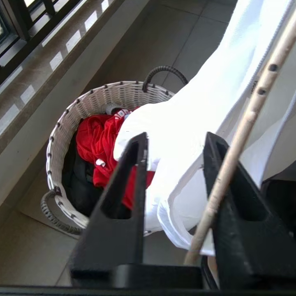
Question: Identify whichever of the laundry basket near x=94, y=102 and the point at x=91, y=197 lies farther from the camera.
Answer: laundry basket near x=94, y=102

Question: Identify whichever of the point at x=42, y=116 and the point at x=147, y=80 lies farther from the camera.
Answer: point at x=42, y=116

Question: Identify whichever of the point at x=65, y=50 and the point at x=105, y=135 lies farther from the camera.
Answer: point at x=65, y=50

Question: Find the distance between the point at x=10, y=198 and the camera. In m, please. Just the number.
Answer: 0.835

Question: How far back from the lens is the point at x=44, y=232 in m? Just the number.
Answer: 0.841

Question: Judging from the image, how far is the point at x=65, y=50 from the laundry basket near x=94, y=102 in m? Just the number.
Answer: 0.256

